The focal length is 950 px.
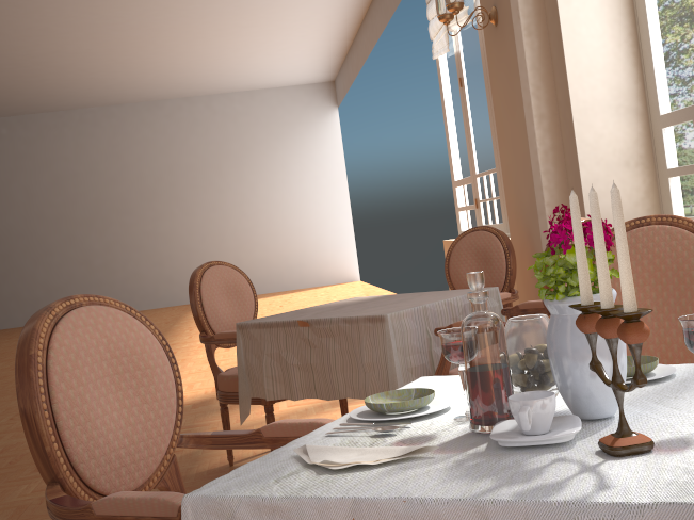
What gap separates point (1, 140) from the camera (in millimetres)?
18086

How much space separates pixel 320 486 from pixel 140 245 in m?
17.6

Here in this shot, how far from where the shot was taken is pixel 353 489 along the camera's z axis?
1139 mm

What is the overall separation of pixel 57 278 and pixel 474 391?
702 inches

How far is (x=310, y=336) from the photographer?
11.8ft

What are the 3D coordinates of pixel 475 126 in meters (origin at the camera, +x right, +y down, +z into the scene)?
(1.02, -1.06, 7.40)

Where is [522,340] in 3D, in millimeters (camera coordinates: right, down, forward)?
(261, 119, 1402)

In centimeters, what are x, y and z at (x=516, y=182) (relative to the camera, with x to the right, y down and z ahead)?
(84, -38, 465)

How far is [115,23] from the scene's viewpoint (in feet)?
39.5

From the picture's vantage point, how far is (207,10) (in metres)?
11.9

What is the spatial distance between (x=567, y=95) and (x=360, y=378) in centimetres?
166

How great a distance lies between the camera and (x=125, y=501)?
1471 mm

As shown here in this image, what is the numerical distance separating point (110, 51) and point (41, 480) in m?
10.0

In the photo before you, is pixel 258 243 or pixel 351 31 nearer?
pixel 351 31

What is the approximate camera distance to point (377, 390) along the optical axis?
3405 millimetres

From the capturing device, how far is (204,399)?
6.40m

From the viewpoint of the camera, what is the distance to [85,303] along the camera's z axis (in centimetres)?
183

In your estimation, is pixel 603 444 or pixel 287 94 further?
pixel 287 94

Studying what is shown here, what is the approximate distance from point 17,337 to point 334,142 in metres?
7.00

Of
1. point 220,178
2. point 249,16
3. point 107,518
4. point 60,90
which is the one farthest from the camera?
point 220,178

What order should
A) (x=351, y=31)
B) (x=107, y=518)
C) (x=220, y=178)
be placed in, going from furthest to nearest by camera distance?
(x=220, y=178) > (x=351, y=31) > (x=107, y=518)

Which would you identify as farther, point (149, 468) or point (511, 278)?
point (511, 278)

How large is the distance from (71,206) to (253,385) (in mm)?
15293
